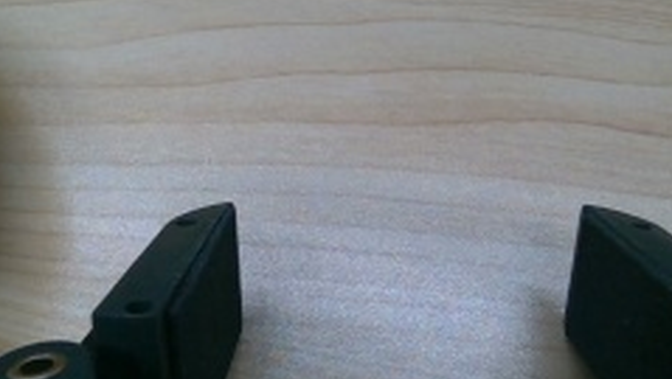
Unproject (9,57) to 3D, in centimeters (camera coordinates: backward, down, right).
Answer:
(-14.3, -3.0, -7.4)

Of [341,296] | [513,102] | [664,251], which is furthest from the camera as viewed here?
[513,102]

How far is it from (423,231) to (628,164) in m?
0.045

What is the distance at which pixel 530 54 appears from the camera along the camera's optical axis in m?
0.140

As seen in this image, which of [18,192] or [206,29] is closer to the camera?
[18,192]

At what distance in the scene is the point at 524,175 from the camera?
123 mm

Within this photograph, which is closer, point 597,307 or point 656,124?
point 597,307

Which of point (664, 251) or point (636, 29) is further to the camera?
point (636, 29)

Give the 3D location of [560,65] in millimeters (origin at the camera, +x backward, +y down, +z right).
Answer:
(-138, -28, 51)

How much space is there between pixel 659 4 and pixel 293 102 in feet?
0.302

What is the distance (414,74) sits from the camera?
0.137 m

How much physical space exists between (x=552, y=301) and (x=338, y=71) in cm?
6.7

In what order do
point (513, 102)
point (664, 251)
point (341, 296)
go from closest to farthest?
point (664, 251) < point (341, 296) < point (513, 102)

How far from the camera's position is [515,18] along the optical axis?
14.6 centimetres

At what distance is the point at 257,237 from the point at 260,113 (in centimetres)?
3.0

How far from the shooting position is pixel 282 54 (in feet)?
0.464

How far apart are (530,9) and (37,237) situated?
0.120 meters

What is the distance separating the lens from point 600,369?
86 mm

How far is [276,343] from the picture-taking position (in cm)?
10.6

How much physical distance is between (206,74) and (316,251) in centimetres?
5.1

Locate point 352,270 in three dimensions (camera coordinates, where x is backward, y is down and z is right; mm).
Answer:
(-113, 15, 3)

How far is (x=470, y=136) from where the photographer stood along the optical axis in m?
0.128

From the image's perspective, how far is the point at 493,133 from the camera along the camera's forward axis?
0.128 metres
